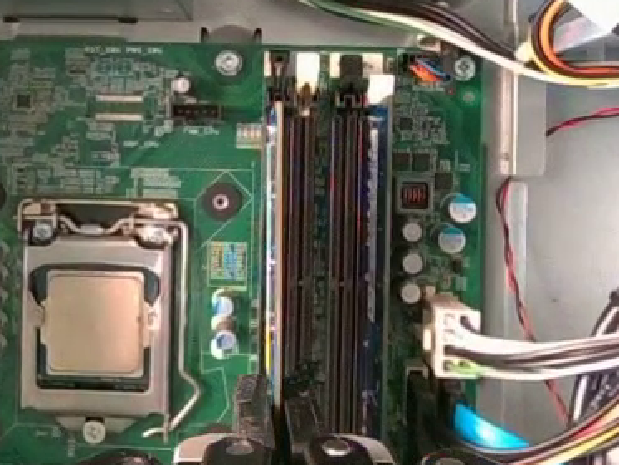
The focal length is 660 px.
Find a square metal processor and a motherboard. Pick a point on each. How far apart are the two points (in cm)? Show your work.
Square metal processor: at (92, 334), depth ≈ 20.1 cm
Motherboard: at (29, 251), depth ≈ 20.4 cm
Difference in the image plane ≈ 3.2 cm
Depth difference = 20.4 - 20.1 = 0.3 cm
Straight-line distance = sqrt(difference in the image plane^2 + depth difference^2) = sqrt(3.2^2 + 0.3^2) = 3.2 cm
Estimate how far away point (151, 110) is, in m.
0.21
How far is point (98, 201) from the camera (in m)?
0.21
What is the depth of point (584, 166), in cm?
21.6
